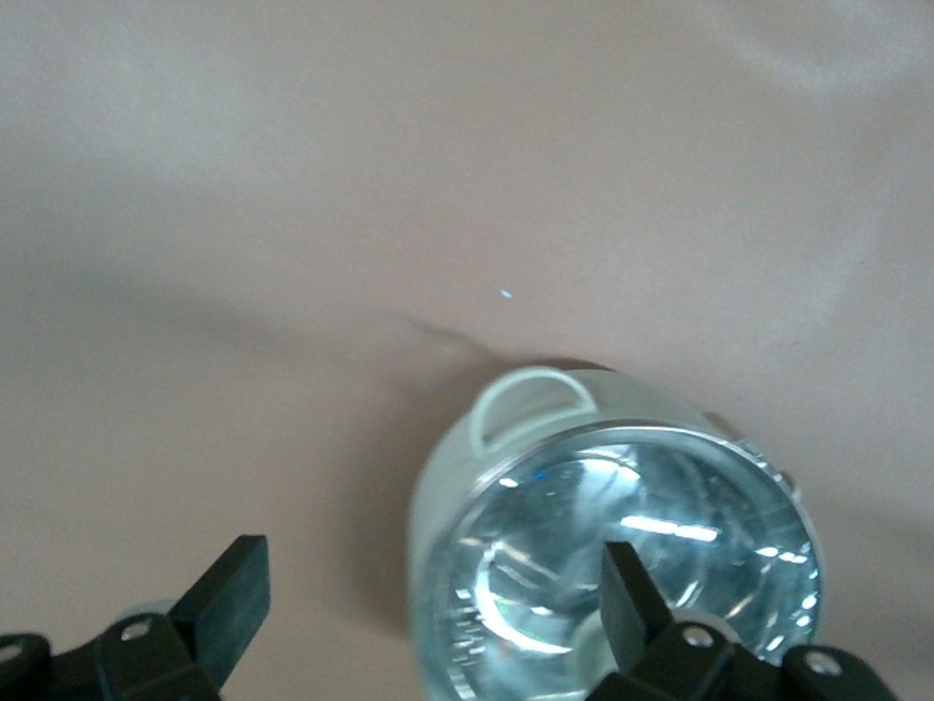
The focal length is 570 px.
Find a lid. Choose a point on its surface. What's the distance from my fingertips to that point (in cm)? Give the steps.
Where the fingertips would meet: pixel (436, 570), depth ≈ 16.4 cm
Lid: pixel (507, 619), depth ≈ 39.4 cm
Ahead = object depth - fingertip depth = 39.4 - 16.4 = 23.0 cm
Right of the fingertips ≈ 3.5 cm
Down from the fingertips ≈ 12.2 cm
Total distance = sqrt(ahead^2 + right^2 + down^2) = sqrt(23.0^2 + 3.5^2 + 12.2^2) = 26.3 cm
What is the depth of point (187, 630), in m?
0.113
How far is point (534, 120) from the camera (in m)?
0.399
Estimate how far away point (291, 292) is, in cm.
40.8
